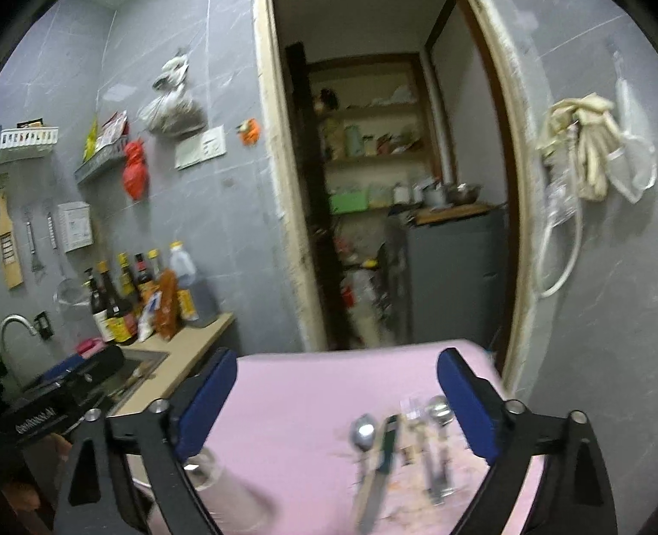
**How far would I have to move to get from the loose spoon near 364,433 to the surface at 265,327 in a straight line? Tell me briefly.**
Looks like 539 mm.

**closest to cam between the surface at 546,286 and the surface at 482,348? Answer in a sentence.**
It looks like the surface at 546,286 is nearer.

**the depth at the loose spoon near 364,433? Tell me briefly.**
301 mm, roughly.

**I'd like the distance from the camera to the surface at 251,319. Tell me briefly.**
778 mm, roughly.

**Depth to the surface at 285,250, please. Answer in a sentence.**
The surface at 285,250 sits about 712 mm away.

